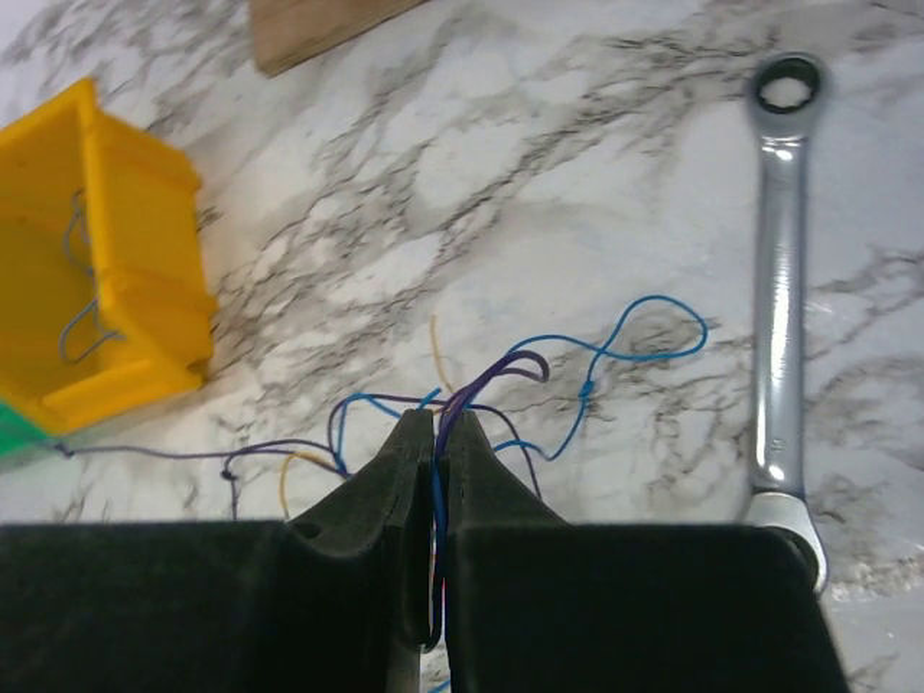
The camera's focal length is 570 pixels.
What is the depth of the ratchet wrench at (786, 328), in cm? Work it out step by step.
Real size ≈ 20.2 cm
Opposite edges: (786, 530), (787, 54)
Size in the image = √((787 - 786)² + (530 - 54)²) = 476 px
Depth = focal length · real size / size in the image = 570 · 20.2 / 476 = 24.2 cm
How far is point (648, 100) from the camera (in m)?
0.274
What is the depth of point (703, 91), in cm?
26.4
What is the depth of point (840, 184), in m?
0.238
